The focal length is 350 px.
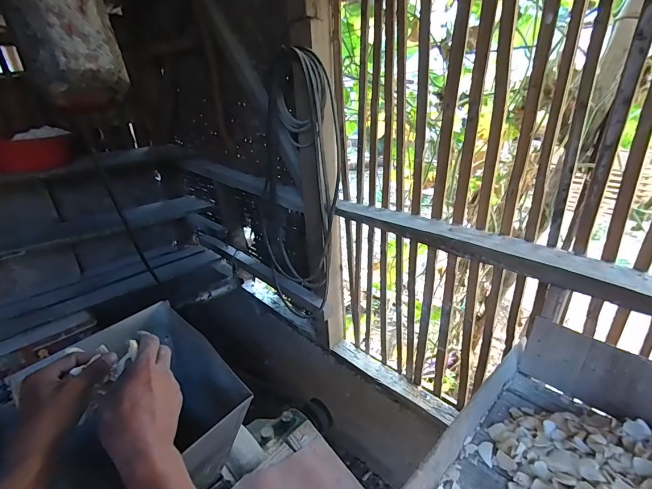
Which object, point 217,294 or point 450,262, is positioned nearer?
point 450,262

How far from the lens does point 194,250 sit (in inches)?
82.08

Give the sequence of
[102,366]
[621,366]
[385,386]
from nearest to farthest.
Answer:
1. [102,366]
2. [621,366]
3. [385,386]

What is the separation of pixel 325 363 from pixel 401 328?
413 mm

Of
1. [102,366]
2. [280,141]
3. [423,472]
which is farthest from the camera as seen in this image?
[280,141]

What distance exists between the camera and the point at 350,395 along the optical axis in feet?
4.386

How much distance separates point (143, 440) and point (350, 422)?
3.898 feet

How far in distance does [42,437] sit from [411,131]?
888 millimetres

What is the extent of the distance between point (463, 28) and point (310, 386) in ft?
4.387

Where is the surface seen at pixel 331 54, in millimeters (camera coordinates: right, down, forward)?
(15, -513, 929)

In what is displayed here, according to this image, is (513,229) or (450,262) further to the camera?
(450,262)

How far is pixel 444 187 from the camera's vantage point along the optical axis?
2.913 feet

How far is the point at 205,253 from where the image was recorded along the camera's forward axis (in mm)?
2042

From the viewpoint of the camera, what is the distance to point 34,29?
1.726ft

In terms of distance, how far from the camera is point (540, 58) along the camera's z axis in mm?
650

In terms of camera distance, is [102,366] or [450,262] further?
[450,262]

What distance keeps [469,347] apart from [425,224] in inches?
15.82

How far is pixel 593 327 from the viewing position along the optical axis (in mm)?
756

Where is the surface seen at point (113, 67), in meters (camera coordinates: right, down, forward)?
(-0.351, -0.292, 0.570)

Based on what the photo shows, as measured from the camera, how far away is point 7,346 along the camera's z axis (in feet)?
4.682

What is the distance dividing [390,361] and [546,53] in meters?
1.028

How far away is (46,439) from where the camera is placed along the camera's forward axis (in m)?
0.331

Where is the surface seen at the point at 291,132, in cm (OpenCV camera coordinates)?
(-10.5, -34.2, 105.5)
